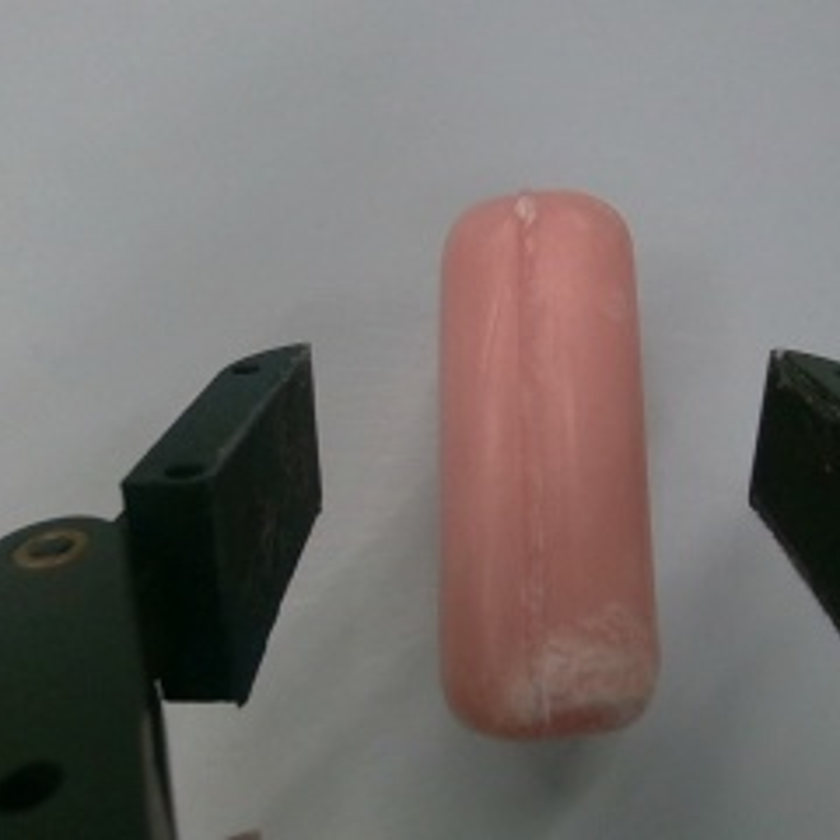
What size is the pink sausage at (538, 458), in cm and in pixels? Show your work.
True size ≈ 7.6 cm
Edges: (522, 195), (555, 736)
Size in pixels = √((555 - 522)² + (736 - 195)²) = 542 px
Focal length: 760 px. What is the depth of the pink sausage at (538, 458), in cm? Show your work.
Distance = focal length × true size / size in pixels = 760 × 7.6 / 542 = 10.7 cm
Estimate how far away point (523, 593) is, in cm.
9.8
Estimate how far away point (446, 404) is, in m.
0.11
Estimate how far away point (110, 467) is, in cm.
15.7
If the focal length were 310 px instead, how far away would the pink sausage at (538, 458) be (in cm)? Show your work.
Distance = focal length × true size / size in pixels = 310 × 7.6 / 542 = 4.3 cm
